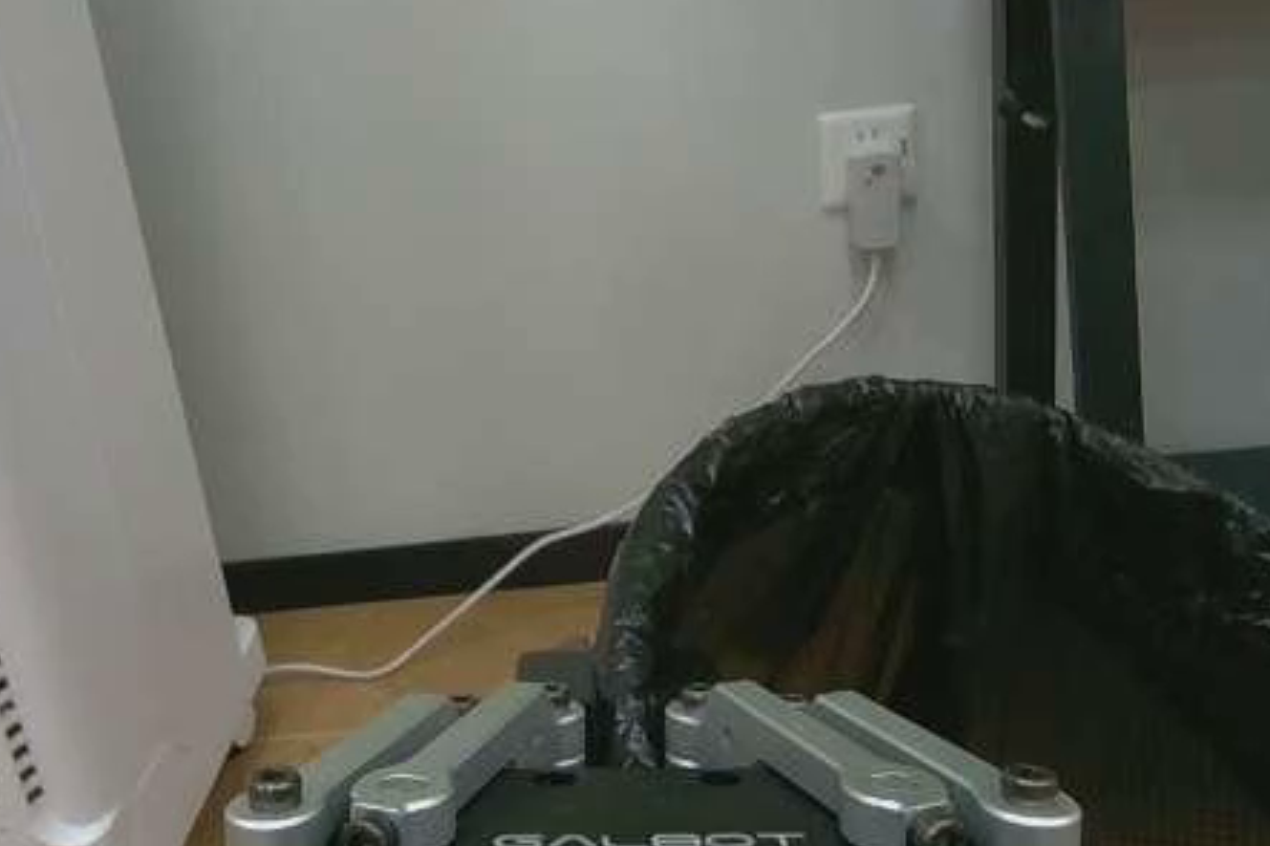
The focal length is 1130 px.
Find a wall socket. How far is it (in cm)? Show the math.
Location: (852, 136)
Edge pixels: (822, 159), (914, 156)
Size in the image = sqrt((914 - 822)**2 + (159 - 156)**2) = 92 px
True size ~ 8.1 cm
Depth = focal length * true size / size in the image = 1130 * 8.1 / 92 = 99.5 cm
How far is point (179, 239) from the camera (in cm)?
107.0
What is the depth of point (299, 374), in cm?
111.1
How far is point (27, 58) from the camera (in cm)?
66.1
